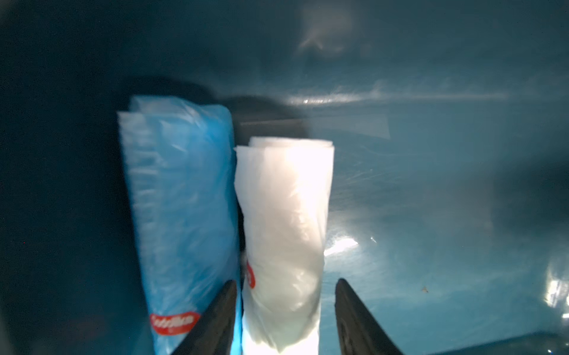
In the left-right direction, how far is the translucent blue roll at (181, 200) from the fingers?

1.4 inches left.

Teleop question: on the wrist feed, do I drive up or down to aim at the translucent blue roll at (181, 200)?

Up.

